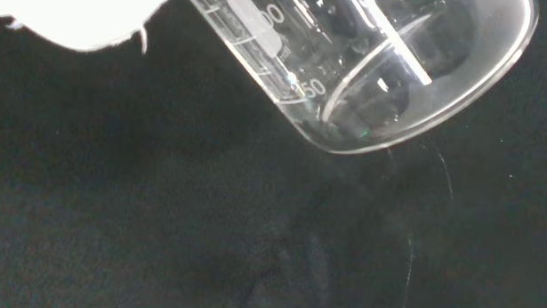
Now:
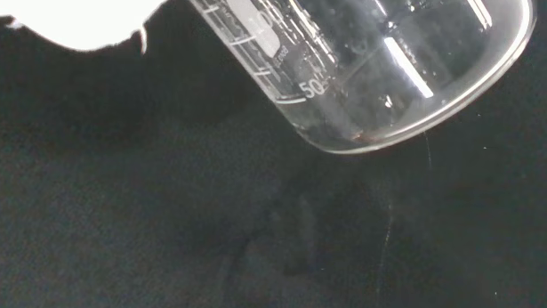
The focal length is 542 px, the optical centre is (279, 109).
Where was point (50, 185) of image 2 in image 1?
[42, 225]
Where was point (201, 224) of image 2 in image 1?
[204, 265]
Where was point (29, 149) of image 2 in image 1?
[20, 188]
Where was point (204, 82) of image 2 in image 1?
[202, 112]
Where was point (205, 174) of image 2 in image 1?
[206, 210]
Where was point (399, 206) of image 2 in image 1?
[420, 240]
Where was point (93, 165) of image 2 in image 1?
[87, 202]
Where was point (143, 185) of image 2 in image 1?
[141, 223]
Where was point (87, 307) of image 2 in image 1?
out of view
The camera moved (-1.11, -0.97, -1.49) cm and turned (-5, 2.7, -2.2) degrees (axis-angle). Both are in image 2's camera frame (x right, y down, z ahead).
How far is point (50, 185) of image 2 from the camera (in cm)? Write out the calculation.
Same point in image 1: (42, 225)
Lens distortion: small
Without the rotation = (42, 225) rotated by (5, -2.7, 2.2) degrees = (11, 169)
Parallax in x = 11 - 50 = -39 px
Pixels from centre = 11 - 279 = -268 px
Depth = (focal length * move right - pixels from centre * move ahead) / parallax = (542 * (-1.11) - (-268) * (-1.49)) / (-39) = (-601.62 - 399.32) / (-39) = -1000.94 / (-39) = 25.7 cm
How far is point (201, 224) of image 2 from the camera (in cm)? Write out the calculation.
Same point in image 1: (204, 265)
Lens distortion: small
Without the rotation = (204, 265) rotated by (5, -2.7, 2.2) degrees = (175, 213)
Parallax in x = 175 - 201 = -26 px
Pixels from centre = 175 - 279 = -104 px
Depth = (focal length * move right - pixels from centre * move ahead) / parallax = (542 * (-1.11) - (-104) * (-1.49)) / (-26) = (-601.62 - 154.96) / (-26) = -756.58 / (-26) = 29.1 cm
